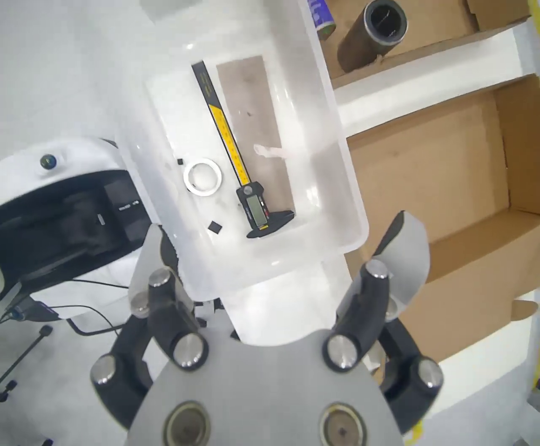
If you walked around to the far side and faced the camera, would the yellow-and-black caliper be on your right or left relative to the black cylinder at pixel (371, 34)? right
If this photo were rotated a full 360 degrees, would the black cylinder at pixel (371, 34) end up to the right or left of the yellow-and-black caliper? right
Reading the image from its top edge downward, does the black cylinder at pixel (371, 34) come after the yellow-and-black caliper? no
